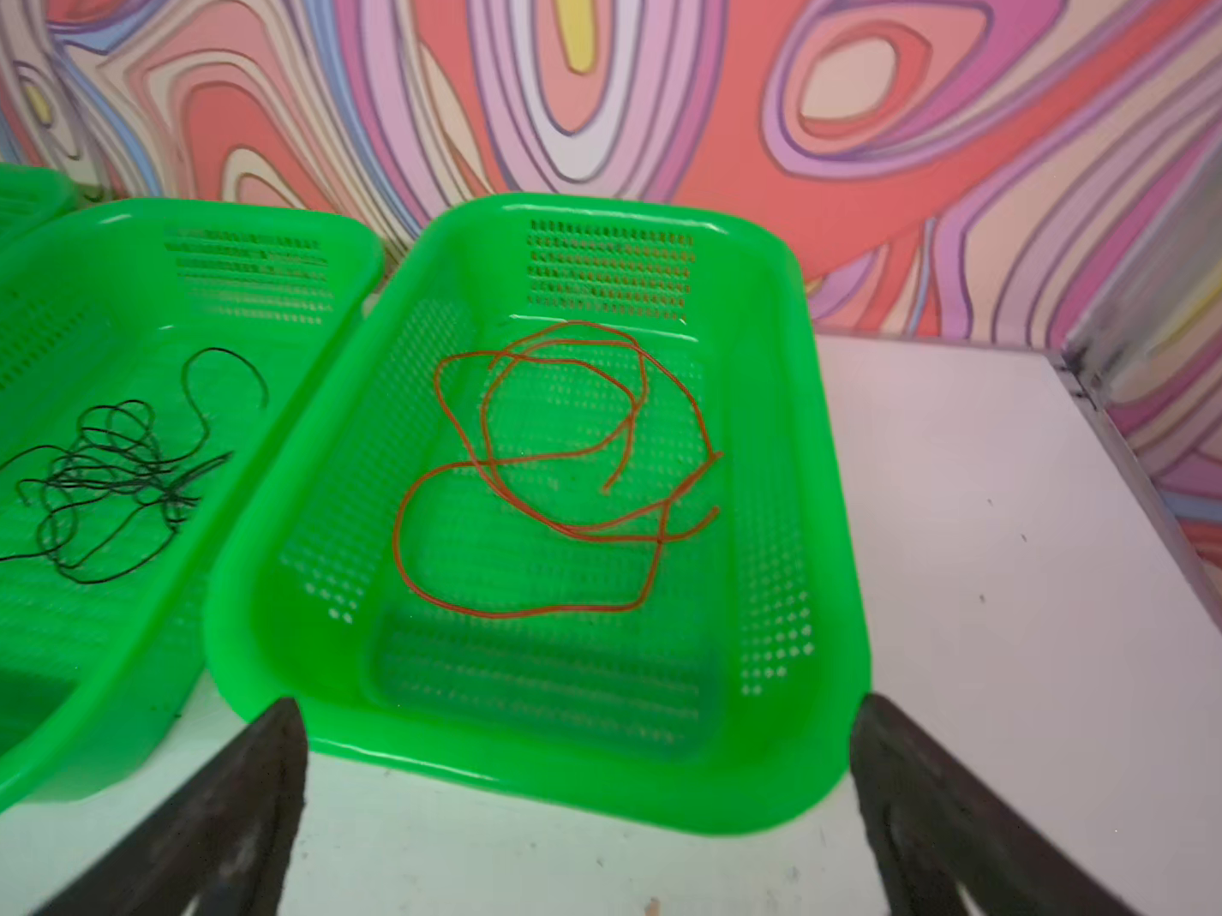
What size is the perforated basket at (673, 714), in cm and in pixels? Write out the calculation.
Actual size ≈ 26.6 cm
Edges: (292, 435), (851, 553)
Apparent size = √((851 − 292)² + (553 − 435)²) = 571 px
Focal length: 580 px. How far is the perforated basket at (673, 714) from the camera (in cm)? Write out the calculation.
Depth = focal length × actual size / apparent size = 580 × 26.6 / 571 = 27.0 cm
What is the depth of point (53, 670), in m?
0.304
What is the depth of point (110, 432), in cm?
40.3
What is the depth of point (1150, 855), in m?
0.256
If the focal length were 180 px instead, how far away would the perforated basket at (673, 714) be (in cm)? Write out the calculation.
Depth = focal length × actual size / apparent size = 180 × 26.6 / 571 = 8.4 cm
